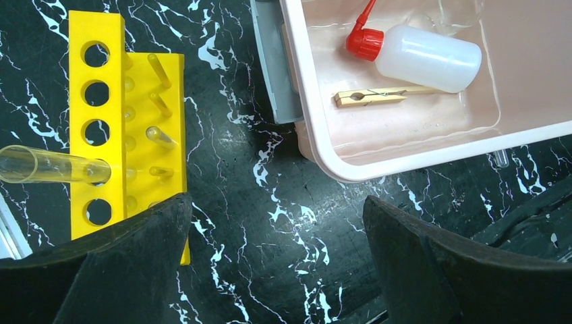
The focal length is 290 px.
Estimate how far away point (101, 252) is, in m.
0.076
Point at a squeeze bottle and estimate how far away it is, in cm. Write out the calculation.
Location: (427, 59)
Opposite edges: (355, 27), (473, 79)
Apparent span = sqrt((473 - 355)^2 + (79 - 27)^2) = 129 px
Actual span: about 14.9 cm
Distance from the camera = focal length * actual span / apparent span = 290 * 14.9 / 129 = 33.5 cm
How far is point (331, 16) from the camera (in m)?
0.348
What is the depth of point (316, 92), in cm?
20.8
